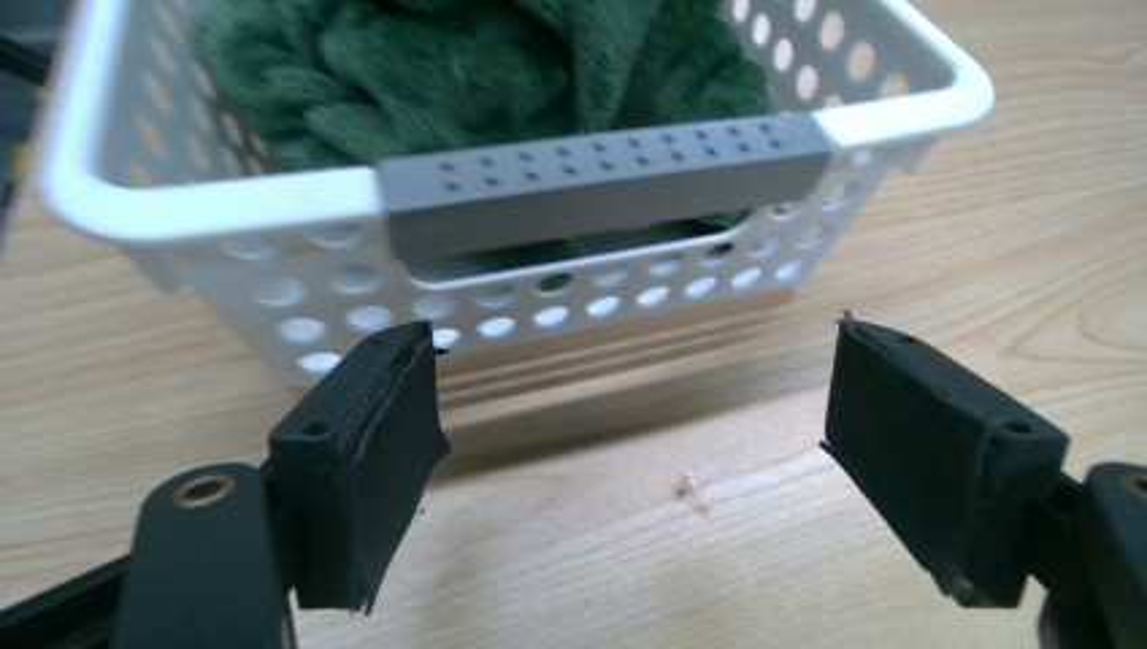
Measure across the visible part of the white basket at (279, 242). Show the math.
Real size ≈ 16.0 cm
Edge pixels: (44, 193), (869, 193)
Apparent size = 869 - 44 = 825 px
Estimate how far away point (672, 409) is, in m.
0.159
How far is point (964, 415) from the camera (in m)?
0.070
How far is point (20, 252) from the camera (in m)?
0.172
